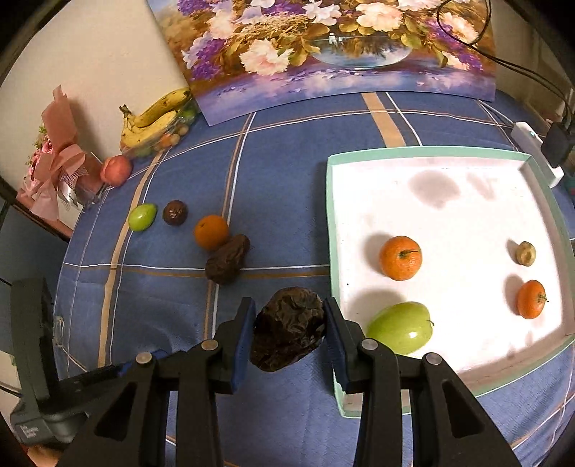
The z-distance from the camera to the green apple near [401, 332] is 0.122 metres.
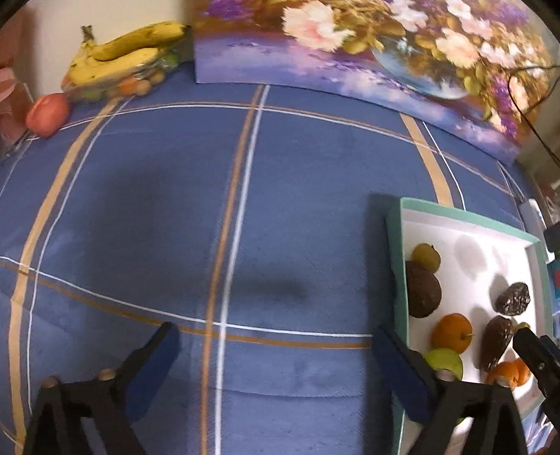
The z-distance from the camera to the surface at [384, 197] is 0.203 metres.
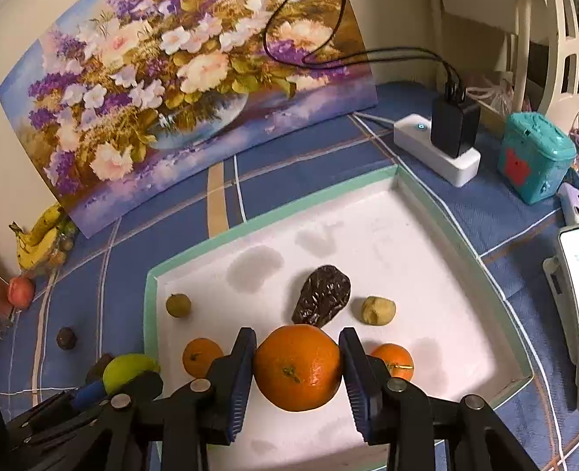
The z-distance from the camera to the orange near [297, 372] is 0.091 metres.
